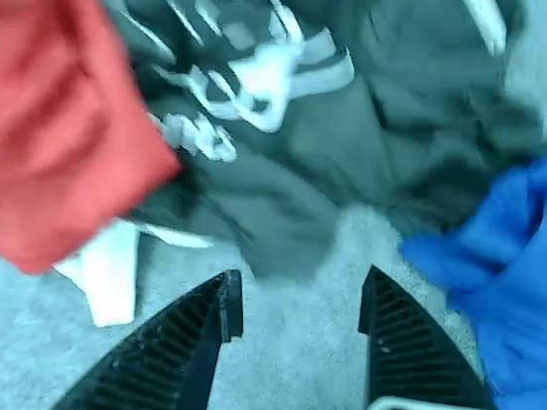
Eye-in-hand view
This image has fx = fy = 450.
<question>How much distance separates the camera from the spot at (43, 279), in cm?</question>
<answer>It's 26.1 centimetres away.</answer>
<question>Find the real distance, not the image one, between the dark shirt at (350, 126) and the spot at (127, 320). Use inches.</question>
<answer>6.9 inches or so.</answer>
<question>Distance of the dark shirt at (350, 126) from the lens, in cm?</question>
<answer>I'd estimate 26.4 centimetres.</answer>
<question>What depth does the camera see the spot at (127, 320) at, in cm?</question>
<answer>Somewhere near 26.7 centimetres.</answer>
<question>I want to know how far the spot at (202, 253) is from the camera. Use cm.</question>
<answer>The spot at (202, 253) sits about 26.8 centimetres away.</answer>
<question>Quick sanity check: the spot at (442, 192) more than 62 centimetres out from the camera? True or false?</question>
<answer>False</answer>
